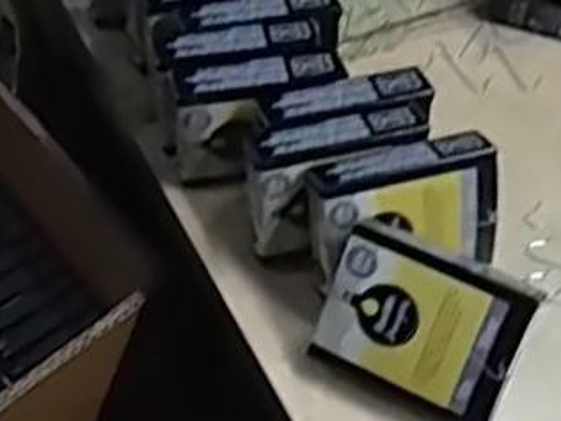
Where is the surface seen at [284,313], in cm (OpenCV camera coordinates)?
(0.2, 4.3, 41.0)

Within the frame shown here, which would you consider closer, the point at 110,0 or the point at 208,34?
the point at 208,34

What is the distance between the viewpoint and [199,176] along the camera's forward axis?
1.444 ft

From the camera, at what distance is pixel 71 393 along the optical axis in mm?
457

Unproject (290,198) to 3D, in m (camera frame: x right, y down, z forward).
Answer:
(0.004, -0.005, 0.392)

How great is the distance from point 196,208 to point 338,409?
0.115 meters

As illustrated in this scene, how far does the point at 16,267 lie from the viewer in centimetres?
61.1

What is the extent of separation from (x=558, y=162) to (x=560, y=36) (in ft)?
0.275

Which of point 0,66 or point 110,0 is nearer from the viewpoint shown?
point 110,0

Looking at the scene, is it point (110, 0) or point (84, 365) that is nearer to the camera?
point (84, 365)

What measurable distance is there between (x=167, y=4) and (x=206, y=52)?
42 millimetres

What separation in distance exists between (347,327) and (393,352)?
0.063 feet

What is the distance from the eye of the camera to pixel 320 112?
0.400 meters

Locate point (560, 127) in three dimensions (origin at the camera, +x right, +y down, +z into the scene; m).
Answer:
(0.132, -0.040, 0.477)

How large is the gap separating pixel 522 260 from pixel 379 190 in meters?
0.083

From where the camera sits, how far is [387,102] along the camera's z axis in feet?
1.324

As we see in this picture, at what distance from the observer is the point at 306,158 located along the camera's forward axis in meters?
0.385

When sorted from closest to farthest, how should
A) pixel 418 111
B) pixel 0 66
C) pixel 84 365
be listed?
pixel 418 111 < pixel 84 365 < pixel 0 66

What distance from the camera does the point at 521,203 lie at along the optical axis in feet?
1.450

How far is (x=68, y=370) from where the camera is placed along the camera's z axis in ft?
1.453

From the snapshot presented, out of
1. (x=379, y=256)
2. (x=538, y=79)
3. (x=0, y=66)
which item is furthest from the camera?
(x=0, y=66)

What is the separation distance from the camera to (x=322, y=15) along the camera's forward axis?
0.441m

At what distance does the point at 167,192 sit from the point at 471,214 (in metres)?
0.136
